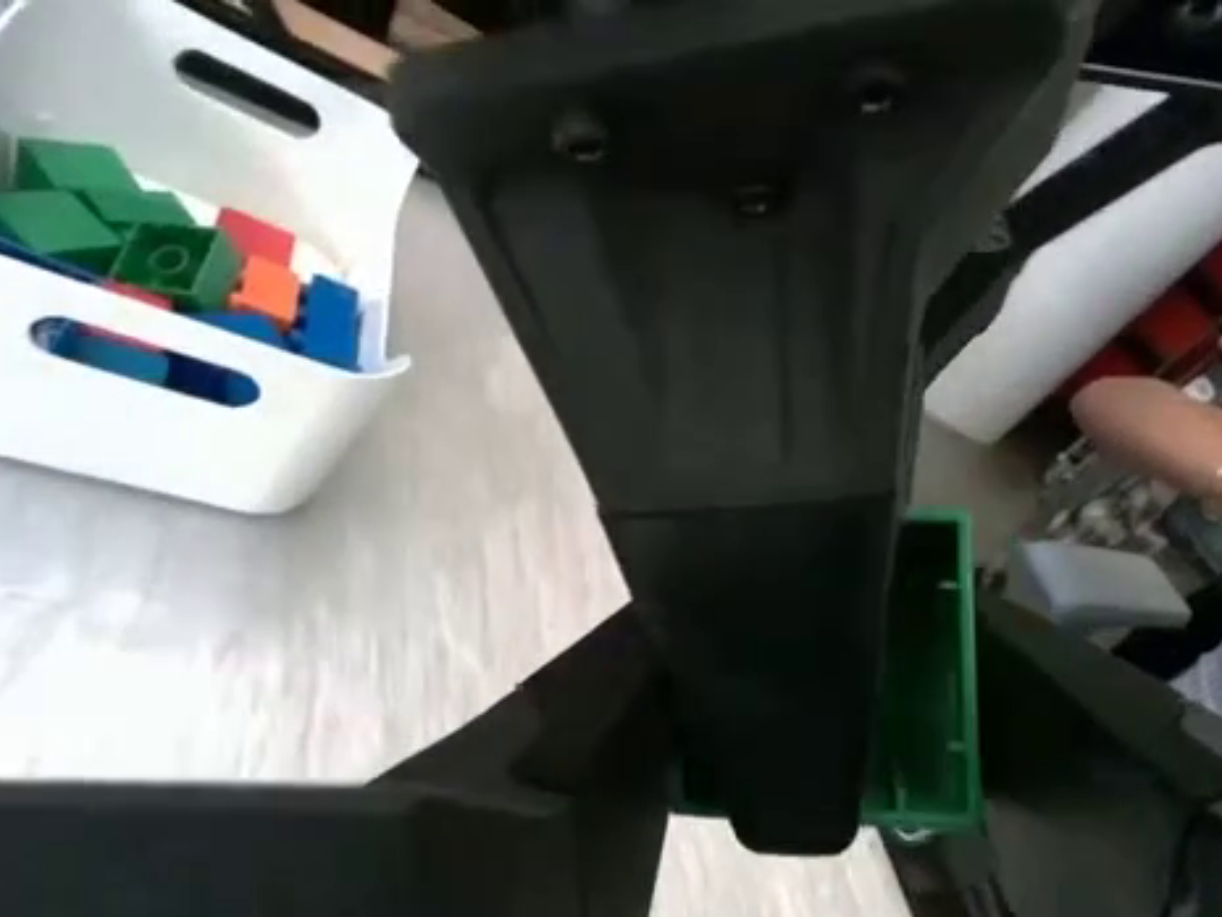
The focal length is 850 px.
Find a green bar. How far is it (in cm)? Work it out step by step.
Pixel: (913, 784)
Edge pixels: (922, 511), (922, 831)
Apparent size = 831 - 511 = 320 px
Actual size ≈ 3.4 cm
Distance from the camera = focal length * actual size / apparent size = 850 * 3.4 / 320 = 9.0 cm
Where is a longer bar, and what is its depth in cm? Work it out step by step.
Pixel: (928, 658)
Edge pixels: (922, 508), (922, 839)
Apparent size = 839 - 508 = 331 px
Actual size ≈ 3.5 cm
Distance from the camera = focal length * actual size / apparent size = 850 * 3.5 / 331 = 9.0 cm
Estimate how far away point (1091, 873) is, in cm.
7.2
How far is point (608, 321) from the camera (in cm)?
6.4
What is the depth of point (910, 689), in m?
0.096
